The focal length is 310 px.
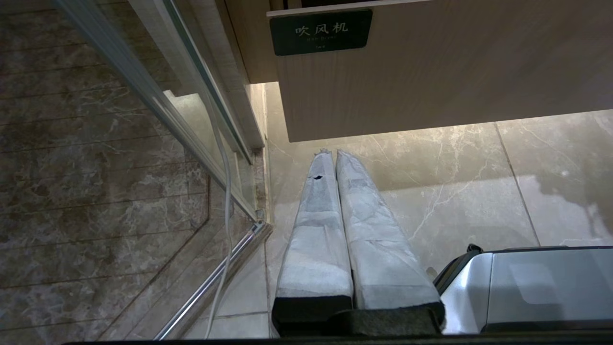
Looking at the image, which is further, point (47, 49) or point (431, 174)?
point (47, 49)

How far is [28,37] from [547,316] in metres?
1.332

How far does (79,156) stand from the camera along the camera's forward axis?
0.742 metres

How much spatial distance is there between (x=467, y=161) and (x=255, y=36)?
0.561 meters

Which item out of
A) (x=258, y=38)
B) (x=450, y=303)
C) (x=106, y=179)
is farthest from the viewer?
(x=106, y=179)

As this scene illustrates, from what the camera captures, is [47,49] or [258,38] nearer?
[258,38]

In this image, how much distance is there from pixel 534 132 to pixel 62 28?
1.223m

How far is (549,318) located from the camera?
40.1cm

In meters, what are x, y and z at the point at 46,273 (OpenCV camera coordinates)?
(-0.541, 0.194, 0.648)

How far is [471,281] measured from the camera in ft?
1.383

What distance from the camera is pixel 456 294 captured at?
1.378 feet

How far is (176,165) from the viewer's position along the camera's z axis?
2.394ft

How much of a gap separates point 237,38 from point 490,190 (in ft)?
2.056

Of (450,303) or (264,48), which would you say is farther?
(264,48)

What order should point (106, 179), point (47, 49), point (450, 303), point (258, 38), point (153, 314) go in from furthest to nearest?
point (47, 49) > point (106, 179) > point (153, 314) > point (258, 38) > point (450, 303)

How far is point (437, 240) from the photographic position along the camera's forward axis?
2.222 feet

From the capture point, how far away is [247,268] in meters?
0.665

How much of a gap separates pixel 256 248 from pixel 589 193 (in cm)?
76.1

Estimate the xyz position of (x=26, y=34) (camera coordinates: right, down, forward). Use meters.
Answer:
(-0.795, -0.417, 0.883)

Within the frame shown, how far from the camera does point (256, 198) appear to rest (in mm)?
681

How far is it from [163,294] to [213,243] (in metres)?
0.138

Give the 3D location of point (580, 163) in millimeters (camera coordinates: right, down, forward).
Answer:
(645, -40, 727)

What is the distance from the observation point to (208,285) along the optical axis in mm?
620
